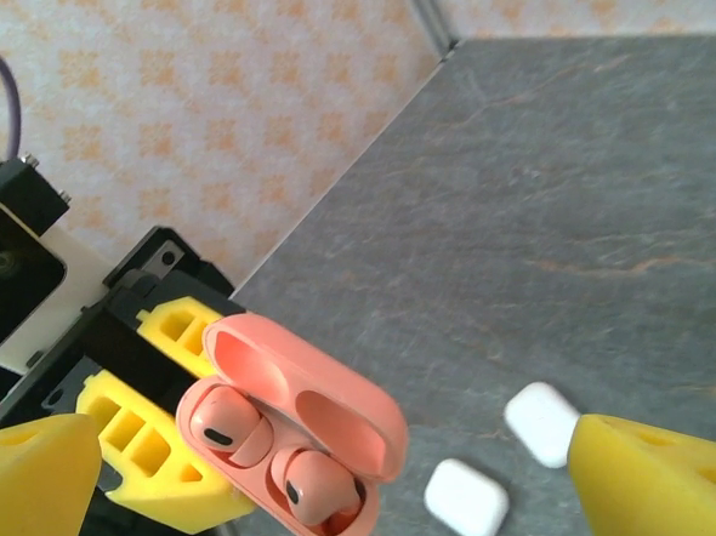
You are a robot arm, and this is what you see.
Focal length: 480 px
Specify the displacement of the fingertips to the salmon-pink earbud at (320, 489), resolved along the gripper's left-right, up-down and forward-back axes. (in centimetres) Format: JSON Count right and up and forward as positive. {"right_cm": -0.3, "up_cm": -2.4, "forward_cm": 0.7}
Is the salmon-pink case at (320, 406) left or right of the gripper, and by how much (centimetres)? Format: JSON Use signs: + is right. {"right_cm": -0.3}
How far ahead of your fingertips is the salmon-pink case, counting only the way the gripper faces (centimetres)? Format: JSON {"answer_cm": 1.8}
